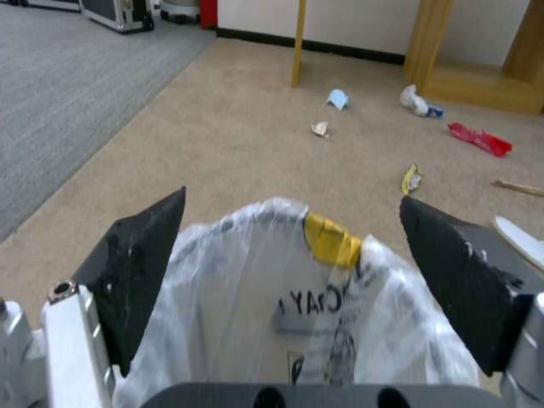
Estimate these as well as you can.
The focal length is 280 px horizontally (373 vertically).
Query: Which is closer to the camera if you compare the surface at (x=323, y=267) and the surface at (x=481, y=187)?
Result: surface at (x=323, y=267)
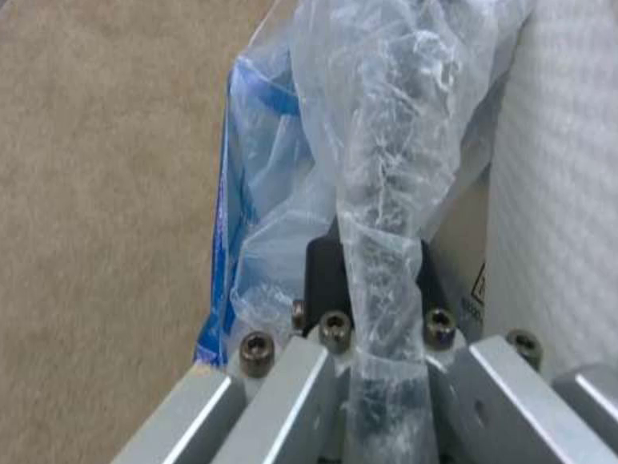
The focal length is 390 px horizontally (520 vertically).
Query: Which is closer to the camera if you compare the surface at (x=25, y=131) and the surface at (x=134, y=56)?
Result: surface at (x=25, y=131)
